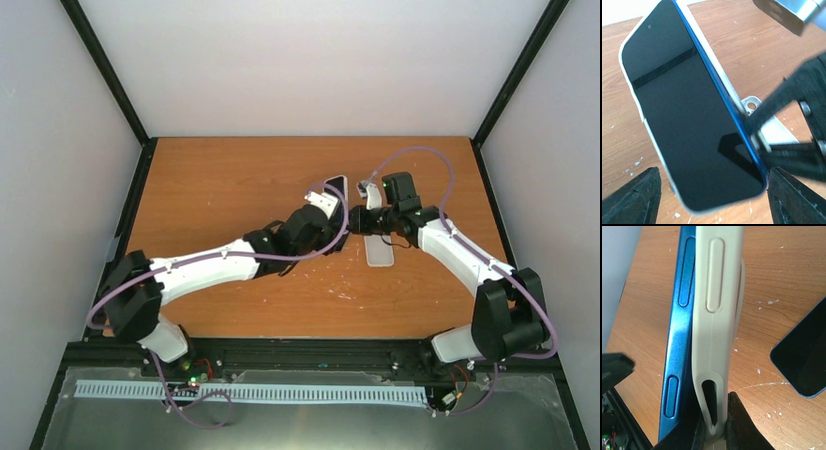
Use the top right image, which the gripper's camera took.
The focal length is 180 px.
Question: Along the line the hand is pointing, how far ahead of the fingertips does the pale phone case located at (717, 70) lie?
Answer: 0.050 m more.

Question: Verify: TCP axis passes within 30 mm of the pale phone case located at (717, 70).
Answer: No

